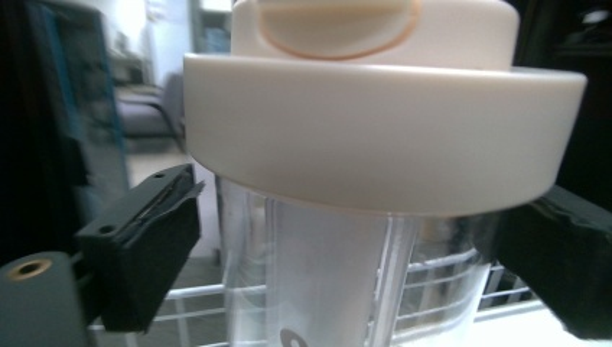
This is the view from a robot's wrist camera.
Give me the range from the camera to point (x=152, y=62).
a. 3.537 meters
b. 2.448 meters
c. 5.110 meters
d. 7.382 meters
a. 3.537 meters
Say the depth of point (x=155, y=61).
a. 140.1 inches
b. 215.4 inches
a. 140.1 inches
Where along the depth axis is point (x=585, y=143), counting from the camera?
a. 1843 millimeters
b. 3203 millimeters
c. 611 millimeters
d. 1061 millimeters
d. 1061 millimeters
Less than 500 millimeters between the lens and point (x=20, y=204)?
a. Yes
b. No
b. No
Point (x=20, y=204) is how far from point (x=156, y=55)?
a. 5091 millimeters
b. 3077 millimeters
b. 3077 millimeters
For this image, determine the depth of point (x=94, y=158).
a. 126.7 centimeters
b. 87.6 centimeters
a. 126.7 centimeters
